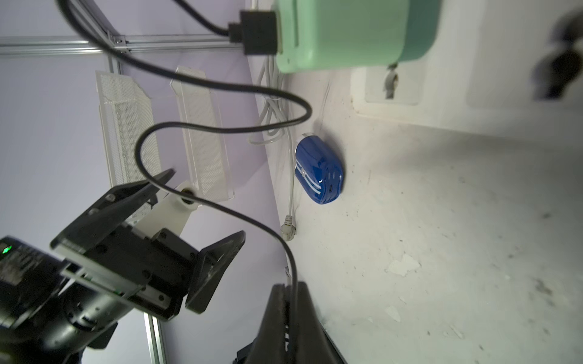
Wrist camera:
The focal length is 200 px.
So which is further, the point at x=345, y=127 or the point at x=447, y=144?
the point at x=345, y=127
Report the depth value at the point at x=119, y=332. In inches, please.
22.7 inches
How much farther than the point at x=150, y=264 is the point at x=355, y=325 from the camera? In inches, please.
1.5 inches
Give me the range from the camera to the point at x=307, y=140. In inches, please.
8.9 inches
Checking: how far is the point at x=64, y=255 from my camera right now? In inches, please.
6.4 inches
What is the Euclidean distance between the point at x=150, y=264 and the point at x=345, y=127? In inches, please.
8.9 inches
